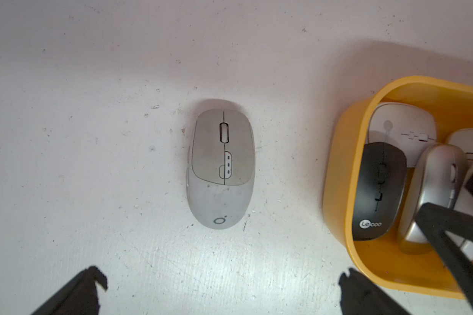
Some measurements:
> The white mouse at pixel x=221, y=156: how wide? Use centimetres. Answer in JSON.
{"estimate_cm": 6.0}
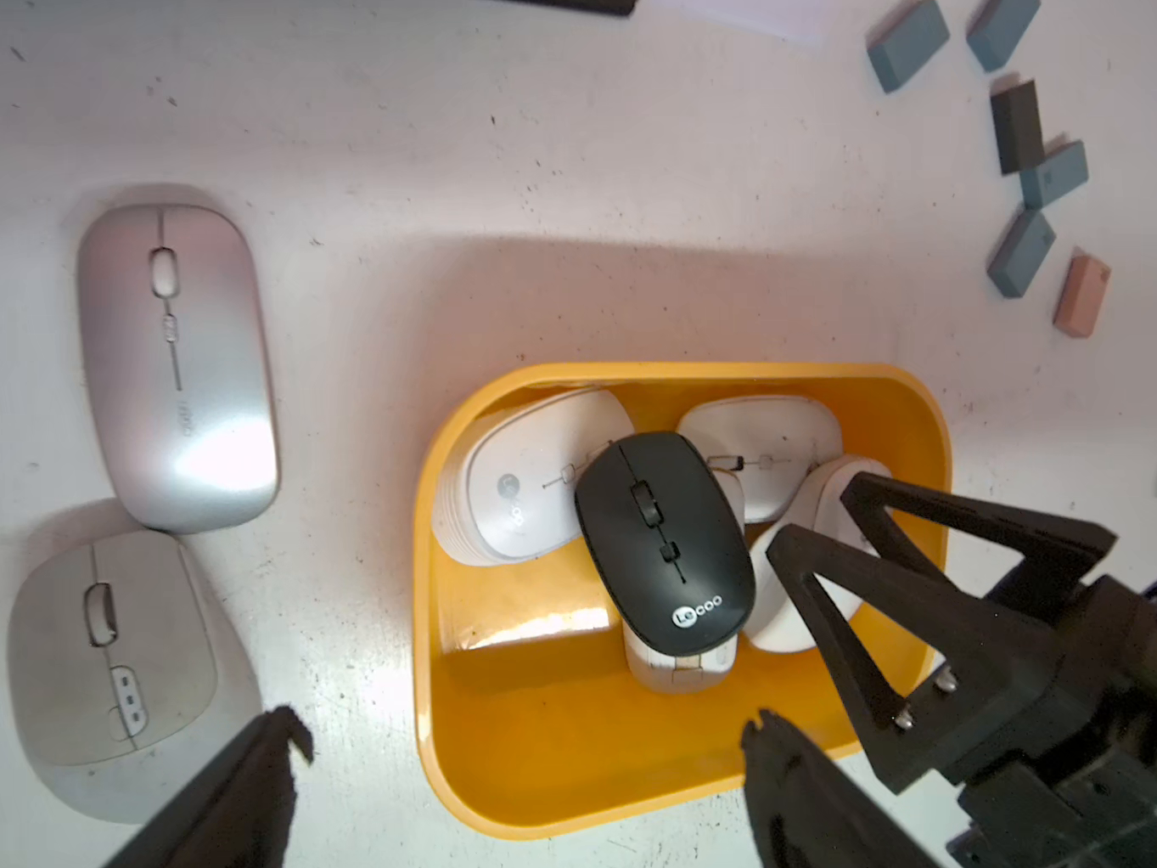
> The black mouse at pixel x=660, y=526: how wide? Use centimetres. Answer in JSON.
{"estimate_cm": 5.8}
